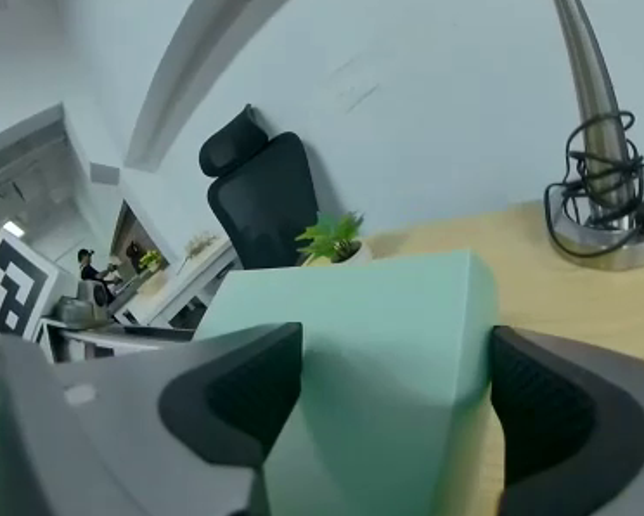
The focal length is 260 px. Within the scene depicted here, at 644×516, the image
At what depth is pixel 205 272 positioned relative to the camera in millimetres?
1096

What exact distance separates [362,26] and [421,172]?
427 mm

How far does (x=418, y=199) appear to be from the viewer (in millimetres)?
741

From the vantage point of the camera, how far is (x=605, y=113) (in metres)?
0.104

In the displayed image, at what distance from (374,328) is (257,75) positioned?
93.8cm

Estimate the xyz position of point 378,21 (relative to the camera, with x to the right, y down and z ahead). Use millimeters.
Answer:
(101, -560, 460)

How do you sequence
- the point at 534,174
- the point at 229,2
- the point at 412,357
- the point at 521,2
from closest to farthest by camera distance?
the point at 412,357, the point at 521,2, the point at 534,174, the point at 229,2

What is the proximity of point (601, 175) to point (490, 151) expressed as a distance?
18.56 inches

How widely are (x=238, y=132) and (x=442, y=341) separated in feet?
3.132

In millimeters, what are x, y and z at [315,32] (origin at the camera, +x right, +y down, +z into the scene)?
(-54, -598, 558)

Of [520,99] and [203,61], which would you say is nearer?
[520,99]

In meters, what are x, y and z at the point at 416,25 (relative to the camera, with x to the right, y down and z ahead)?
(0.185, -0.528, 0.420)

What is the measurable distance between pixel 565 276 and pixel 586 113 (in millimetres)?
147

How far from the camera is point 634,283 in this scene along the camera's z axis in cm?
11.6

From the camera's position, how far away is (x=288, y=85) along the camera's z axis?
0.719m

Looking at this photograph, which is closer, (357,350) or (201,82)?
(357,350)

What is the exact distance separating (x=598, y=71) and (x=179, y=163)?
5.593 feet

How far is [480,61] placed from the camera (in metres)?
0.397

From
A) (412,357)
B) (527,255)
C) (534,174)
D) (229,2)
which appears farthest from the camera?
(229,2)

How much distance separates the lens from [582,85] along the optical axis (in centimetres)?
10.7

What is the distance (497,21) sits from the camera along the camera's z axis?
1.046 feet

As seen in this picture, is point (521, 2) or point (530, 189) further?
point (530, 189)

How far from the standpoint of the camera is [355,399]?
0.095 m
